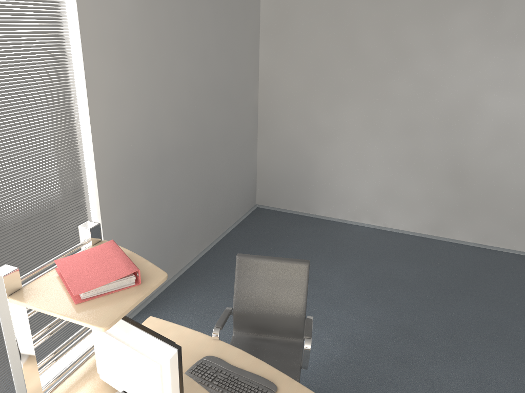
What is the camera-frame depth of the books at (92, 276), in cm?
190.4
